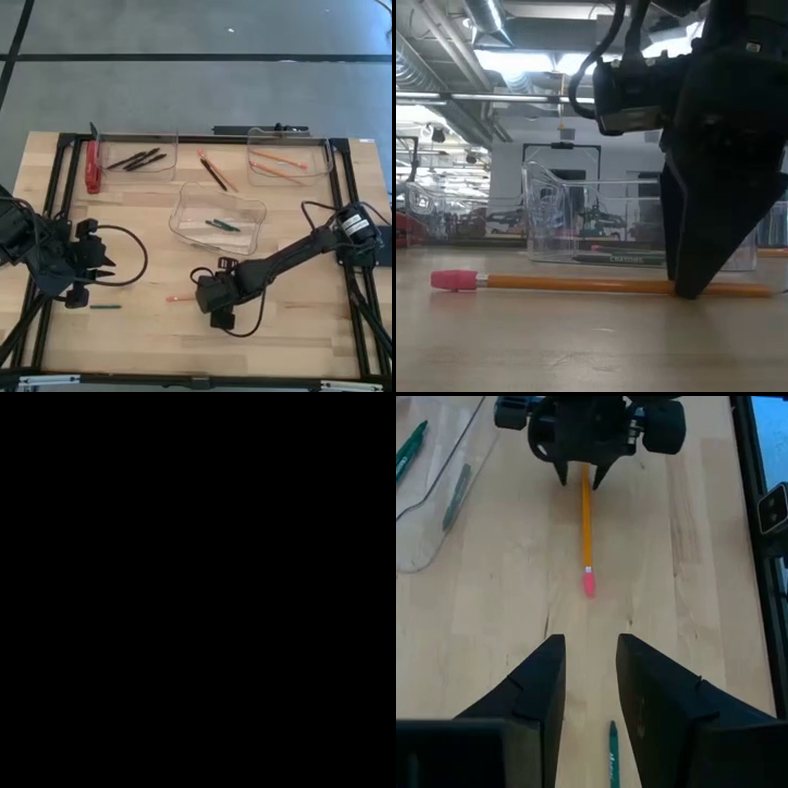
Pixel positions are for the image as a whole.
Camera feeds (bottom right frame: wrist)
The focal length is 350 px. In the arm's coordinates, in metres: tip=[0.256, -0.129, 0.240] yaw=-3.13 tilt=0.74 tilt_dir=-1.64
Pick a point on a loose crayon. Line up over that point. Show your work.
Loose crayon: at (613, 756)
Where the gripper would land: (551, 713)
Gap right in the image: about 0.058 m
Gap up in the image: about -0.038 m
Image right, in the arm's axes = (cos(yaw), sin(yaw)) = (cos(-3.13), sin(-3.13)) = (-1.000, -0.012)
Image up, in the arm's axes = (-sin(yaw), cos(yaw)) = (0.012, -1.000)
Move = gap right * image right + gap up * image up = 0.058 * (-1.000, -0.012) + (-0.038) * (0.012, -1.000) = (-0.058, 0.037) m
Target = tip + move = (0.256, -0.129) + (-0.058, 0.037) = (0.198, -0.092) m
Distance to move = sqrt((-0.058)^2 + 0.037^2) = 0.069 m
Lined up before the move (within 0.02 m)? 0.069 >= 0.02, so no
